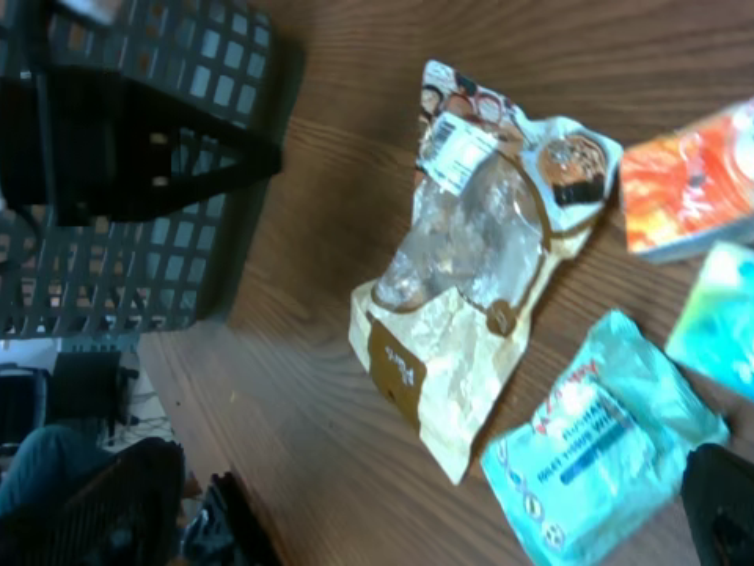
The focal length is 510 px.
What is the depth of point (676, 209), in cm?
21.0
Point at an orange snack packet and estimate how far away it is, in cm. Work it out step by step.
Pixel: (724, 181)
Edges: (708, 118), (733, 241)
Apparent size = √((733 − 708)² + (241 − 118)²) = 126 px
Physical size ≈ 5.2 cm
Depth = focal length × physical size / apparent size = 510 × 5.2 / 126 = 21.0 cm
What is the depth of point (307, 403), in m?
0.441
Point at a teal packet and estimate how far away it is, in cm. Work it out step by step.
Pixel: (585, 469)
Edges: (544, 403), (653, 512)
Apparent size = √((653 − 544)² + (512 − 403)²) = 154 px
Physical size ≈ 6.4 cm
Depth = focal length × physical size / apparent size = 510 × 6.4 / 154 = 21.2 cm
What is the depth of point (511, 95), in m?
0.324
